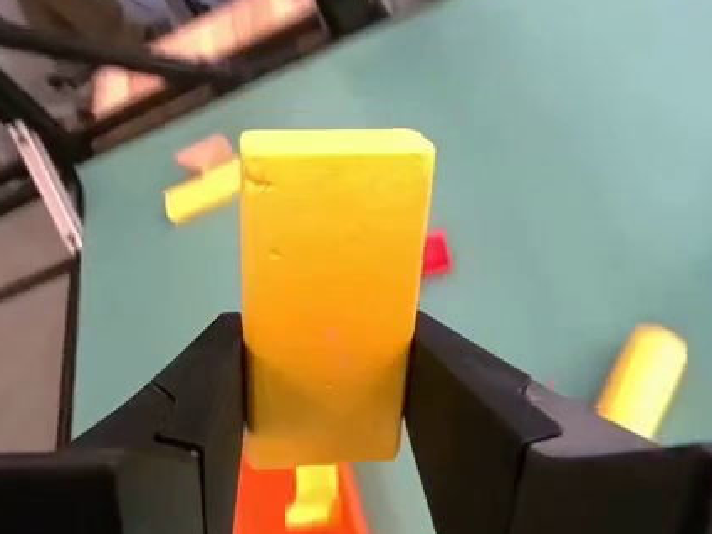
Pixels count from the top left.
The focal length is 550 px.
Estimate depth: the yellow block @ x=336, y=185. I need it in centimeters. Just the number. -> 8.1
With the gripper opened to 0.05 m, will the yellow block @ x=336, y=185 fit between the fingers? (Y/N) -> Y
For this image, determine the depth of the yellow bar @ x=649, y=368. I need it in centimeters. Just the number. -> 31.0
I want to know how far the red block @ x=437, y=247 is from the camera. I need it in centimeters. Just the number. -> 42.4
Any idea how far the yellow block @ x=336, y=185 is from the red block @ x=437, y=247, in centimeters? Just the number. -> 36.1
